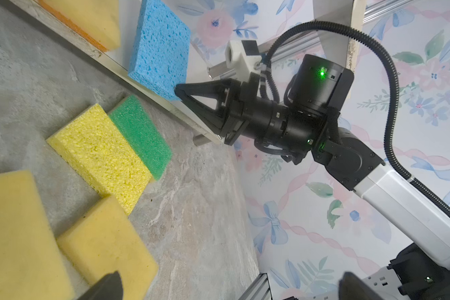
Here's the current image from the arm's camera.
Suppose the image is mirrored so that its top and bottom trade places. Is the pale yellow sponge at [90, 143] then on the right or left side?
left

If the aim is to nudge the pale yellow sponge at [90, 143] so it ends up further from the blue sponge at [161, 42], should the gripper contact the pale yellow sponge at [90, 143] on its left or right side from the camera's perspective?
right

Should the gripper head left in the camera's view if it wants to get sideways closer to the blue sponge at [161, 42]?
yes

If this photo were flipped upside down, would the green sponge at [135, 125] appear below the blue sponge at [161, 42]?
no

